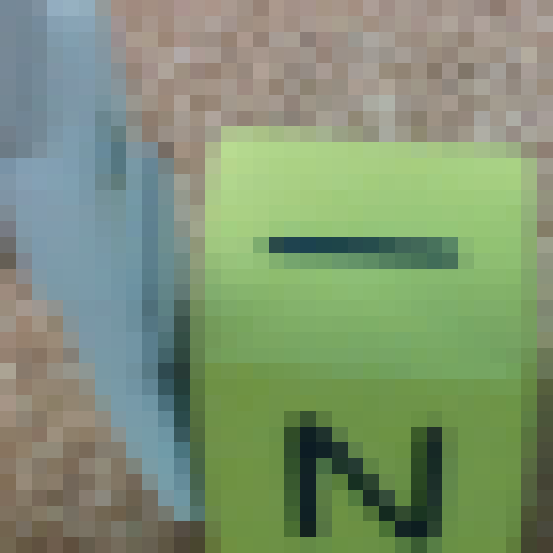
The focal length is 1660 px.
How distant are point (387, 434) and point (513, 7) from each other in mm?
98

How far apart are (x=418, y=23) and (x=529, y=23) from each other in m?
0.016

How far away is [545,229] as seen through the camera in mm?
213

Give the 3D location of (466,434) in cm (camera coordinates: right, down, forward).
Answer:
(1.9, 1.6, 16.5)

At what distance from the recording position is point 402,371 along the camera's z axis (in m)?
0.160

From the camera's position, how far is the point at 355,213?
0.170 meters

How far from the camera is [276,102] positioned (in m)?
0.231

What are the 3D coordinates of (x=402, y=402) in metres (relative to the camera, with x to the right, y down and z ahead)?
(0.012, 0.012, 0.162)

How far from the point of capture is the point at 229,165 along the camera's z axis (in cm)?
17.5

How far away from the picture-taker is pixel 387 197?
0.561ft

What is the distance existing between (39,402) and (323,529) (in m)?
0.041

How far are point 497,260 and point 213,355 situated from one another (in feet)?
0.098

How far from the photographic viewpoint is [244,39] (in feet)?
0.789

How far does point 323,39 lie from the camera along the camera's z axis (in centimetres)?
24.0

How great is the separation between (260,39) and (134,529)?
0.083m

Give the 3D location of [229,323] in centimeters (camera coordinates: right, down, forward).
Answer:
(-0.5, 0.5, 16.4)

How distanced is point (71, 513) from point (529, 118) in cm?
8.5

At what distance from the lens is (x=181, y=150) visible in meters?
0.226
